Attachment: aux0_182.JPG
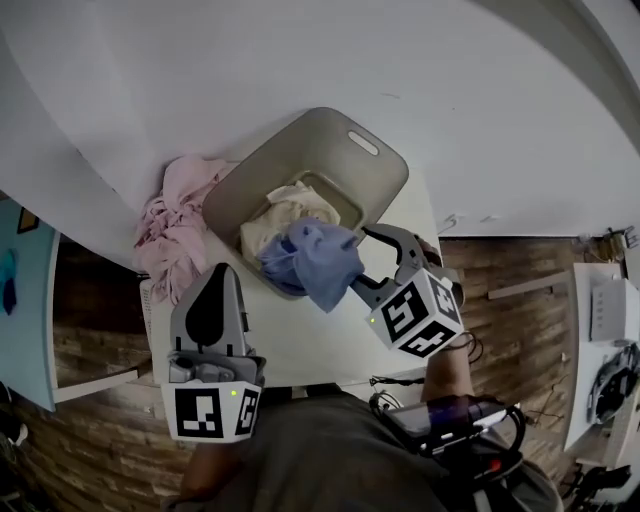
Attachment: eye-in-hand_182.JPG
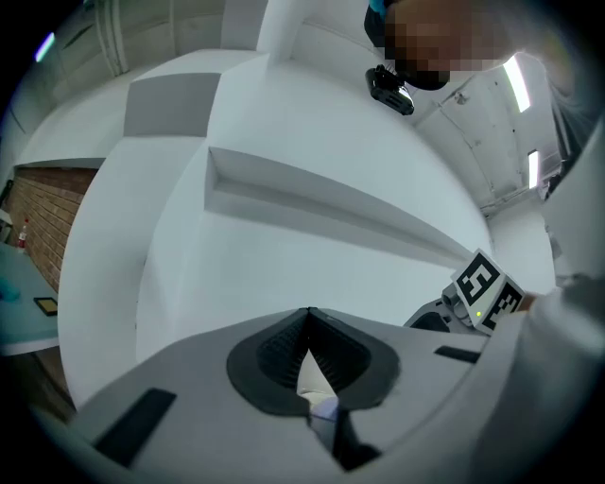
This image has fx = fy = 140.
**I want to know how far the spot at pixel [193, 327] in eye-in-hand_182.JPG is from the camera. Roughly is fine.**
34 cm

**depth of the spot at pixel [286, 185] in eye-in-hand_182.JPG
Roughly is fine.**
51 cm

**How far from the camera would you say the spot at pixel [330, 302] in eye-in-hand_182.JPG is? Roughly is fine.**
50 cm

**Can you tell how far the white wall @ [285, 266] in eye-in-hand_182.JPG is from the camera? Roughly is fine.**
48 cm

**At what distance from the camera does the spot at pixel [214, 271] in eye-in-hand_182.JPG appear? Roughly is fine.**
40 cm

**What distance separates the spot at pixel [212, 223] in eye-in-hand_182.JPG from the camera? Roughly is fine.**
44 cm

